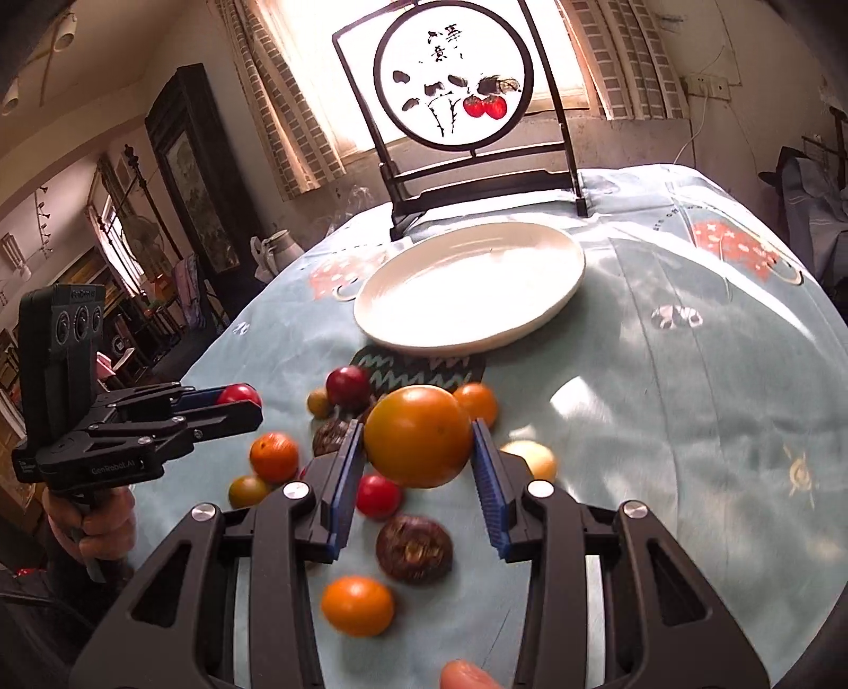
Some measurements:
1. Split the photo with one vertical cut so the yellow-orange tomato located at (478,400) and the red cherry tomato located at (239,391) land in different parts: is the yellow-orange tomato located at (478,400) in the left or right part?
right
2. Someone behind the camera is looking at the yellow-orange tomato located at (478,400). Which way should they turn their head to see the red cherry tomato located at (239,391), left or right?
left
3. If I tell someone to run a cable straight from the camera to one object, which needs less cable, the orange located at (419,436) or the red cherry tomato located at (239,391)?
the orange
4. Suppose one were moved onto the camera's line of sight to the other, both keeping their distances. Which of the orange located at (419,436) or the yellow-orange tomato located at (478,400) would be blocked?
the yellow-orange tomato
